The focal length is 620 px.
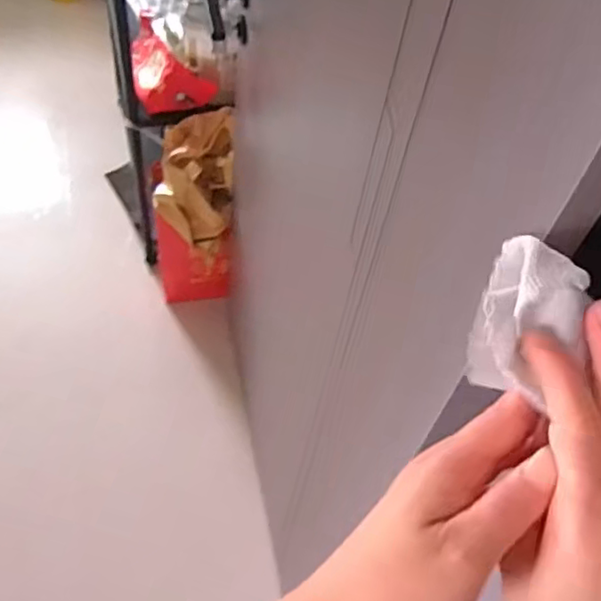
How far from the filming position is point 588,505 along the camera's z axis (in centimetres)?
25.8

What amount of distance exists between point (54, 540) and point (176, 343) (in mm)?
584

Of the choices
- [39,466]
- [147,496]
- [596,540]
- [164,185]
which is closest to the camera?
[596,540]

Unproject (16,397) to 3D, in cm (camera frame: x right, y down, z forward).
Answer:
(-71.2, 23.5, 158.6)

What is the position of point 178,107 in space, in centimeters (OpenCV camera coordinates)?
(-29.3, -46.4, 143.4)

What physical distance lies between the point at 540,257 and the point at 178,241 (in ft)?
4.34

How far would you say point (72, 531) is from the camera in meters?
1.64

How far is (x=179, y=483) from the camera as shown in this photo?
1.87m

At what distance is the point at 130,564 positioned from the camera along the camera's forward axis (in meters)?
1.71

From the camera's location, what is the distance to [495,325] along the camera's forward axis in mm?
294

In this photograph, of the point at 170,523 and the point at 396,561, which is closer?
the point at 396,561

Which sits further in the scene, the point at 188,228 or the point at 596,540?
the point at 188,228

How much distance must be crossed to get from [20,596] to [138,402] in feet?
1.80

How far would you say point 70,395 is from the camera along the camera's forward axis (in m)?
1.71

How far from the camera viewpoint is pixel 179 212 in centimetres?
140.2

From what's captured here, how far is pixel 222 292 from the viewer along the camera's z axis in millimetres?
1689

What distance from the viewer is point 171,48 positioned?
1.37 meters

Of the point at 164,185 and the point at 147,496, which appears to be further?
the point at 147,496

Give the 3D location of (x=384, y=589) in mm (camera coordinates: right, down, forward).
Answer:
(32, 111, 258)

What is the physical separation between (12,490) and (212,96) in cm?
105.4

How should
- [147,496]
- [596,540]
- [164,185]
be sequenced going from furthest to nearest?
[147,496] > [164,185] > [596,540]

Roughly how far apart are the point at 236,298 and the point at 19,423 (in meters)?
0.61

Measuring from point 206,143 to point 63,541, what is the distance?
3.443ft
